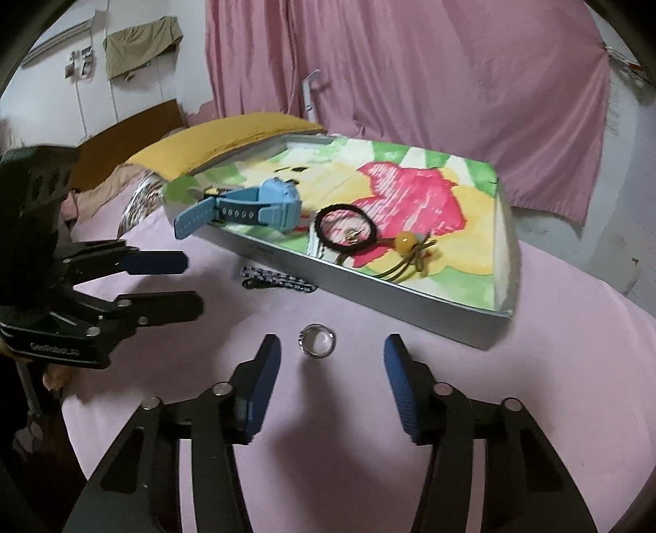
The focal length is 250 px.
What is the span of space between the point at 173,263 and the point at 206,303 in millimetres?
43

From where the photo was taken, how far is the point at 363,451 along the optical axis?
10.2 centimetres

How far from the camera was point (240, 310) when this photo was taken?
166 millimetres

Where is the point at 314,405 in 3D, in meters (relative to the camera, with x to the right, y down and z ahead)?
(-0.008, 0.068, 0.121)

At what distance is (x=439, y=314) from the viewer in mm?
128

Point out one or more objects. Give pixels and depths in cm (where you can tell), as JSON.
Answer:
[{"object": "yellow pillow", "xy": [230, 140], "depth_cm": 56.6}, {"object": "pink curtain", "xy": [410, 82], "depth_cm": 86.7}, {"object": "amber bead ornament", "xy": [406, 240], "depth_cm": 17.2}, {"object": "black hair tie", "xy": [347, 226]}, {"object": "shallow grey tray", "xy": [394, 304], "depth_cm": 14.2}, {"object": "blue watch", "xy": [263, 205], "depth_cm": 18.3}]

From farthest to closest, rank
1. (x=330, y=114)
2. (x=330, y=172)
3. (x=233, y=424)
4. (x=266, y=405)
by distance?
(x=330, y=114) → (x=330, y=172) → (x=266, y=405) → (x=233, y=424)

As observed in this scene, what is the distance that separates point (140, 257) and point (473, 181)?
355 millimetres

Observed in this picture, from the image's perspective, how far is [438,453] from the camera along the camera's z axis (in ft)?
0.157

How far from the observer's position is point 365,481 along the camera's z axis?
0.090 m

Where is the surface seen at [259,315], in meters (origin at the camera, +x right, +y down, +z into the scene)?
(-0.047, 0.026, 0.163)

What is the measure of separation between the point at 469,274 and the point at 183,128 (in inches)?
104.96

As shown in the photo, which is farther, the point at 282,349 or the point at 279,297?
the point at 279,297

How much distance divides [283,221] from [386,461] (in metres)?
0.179

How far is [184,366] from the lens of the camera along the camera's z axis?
0.135 metres

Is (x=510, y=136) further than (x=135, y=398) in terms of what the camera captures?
Yes

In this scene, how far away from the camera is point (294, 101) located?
46.79 inches

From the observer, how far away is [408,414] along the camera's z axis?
0.241ft
